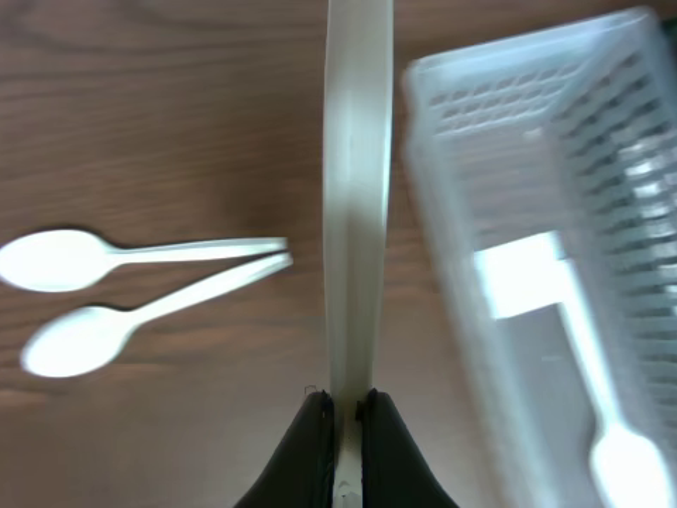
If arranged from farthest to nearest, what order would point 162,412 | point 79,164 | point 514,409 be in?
point 79,164 > point 162,412 > point 514,409

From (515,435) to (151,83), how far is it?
1.080 feet

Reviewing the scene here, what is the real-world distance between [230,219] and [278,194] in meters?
0.035

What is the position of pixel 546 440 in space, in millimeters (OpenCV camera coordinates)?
(128, 115, 280)

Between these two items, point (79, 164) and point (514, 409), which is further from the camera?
point (79, 164)

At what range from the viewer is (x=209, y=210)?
0.297m

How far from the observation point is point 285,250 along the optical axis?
295mm

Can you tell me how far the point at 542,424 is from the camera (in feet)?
0.923

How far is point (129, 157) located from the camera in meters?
0.300

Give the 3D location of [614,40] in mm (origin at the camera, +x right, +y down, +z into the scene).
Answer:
(144, -112, 236)

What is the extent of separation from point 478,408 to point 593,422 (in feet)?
0.237

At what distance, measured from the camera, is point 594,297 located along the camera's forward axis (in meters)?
0.296

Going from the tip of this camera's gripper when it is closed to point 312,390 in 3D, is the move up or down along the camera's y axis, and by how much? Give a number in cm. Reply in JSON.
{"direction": "down", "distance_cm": 5.0}

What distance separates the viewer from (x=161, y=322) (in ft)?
0.931

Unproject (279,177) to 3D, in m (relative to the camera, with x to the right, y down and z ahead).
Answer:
(-0.039, -0.051, 0.303)

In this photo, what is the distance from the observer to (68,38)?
1.024 feet

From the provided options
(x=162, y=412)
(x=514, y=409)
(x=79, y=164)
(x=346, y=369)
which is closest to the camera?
(x=346, y=369)

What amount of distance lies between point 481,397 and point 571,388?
2.27 inches

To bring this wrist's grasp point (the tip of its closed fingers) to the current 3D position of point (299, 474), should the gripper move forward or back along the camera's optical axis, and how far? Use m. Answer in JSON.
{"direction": "back", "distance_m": 0.035}

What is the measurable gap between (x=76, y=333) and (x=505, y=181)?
0.291m

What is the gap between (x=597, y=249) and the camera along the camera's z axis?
0.298 m

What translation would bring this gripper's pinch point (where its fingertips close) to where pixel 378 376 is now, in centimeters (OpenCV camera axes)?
(2.5, 4.2, 18.9)

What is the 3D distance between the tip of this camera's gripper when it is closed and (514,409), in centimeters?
16.3

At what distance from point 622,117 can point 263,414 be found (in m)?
0.269

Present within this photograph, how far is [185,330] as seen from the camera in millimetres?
284
